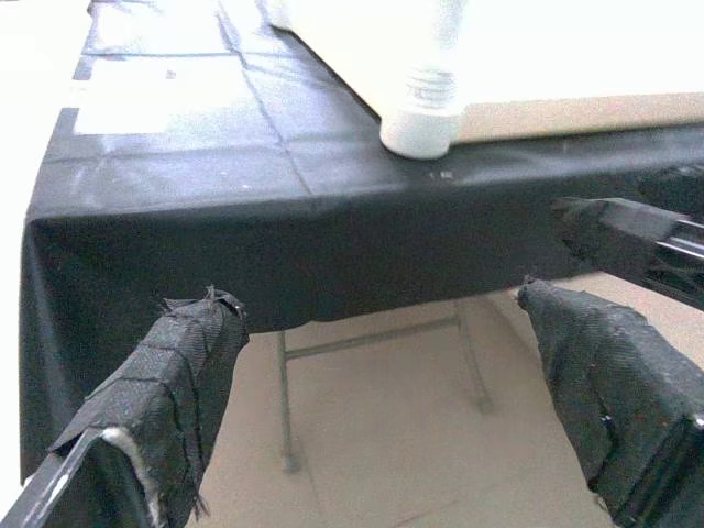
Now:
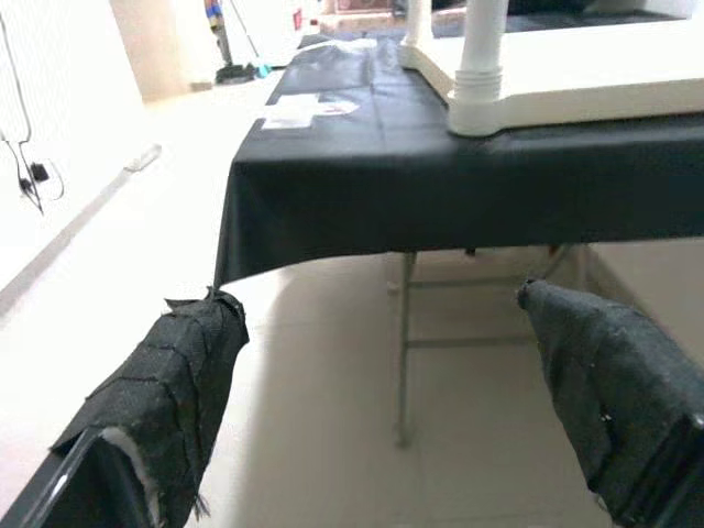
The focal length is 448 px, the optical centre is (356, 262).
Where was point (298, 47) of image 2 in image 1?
out of view
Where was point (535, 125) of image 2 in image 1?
[488, 141]
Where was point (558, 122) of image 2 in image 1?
[514, 138]
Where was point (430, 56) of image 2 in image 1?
[311, 18]
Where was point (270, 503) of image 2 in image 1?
out of view
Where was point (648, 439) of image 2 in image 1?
on the gripper
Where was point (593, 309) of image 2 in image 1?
on the gripper
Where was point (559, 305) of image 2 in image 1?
on the gripper
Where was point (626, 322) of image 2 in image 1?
on the gripper
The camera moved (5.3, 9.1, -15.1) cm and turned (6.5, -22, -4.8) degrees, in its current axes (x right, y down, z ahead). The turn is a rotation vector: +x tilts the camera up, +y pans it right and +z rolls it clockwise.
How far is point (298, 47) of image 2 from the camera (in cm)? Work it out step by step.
In image 1: out of view, so can't triangulate
Depth by eye ≈ 93.9 cm
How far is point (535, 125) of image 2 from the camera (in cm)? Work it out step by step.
In image 1: (488, 141)
Lens distortion: small
Without the rotation = (488, 141) rotated by (-6.5, 22, 4.8) degrees = (715, 196)
Shift in x = 715 − 535 = 180 px
Pixels from centre = 715 − 356 = 359 px
Depth = (focal length × move right − pixels from centre × move ahead) / shift = (448 × 5.3 − 359 × (-15.1)) / 180 = (2374.4 − (-5420.9)) / 180 = 7795.3 / 180 = 43.3 cm
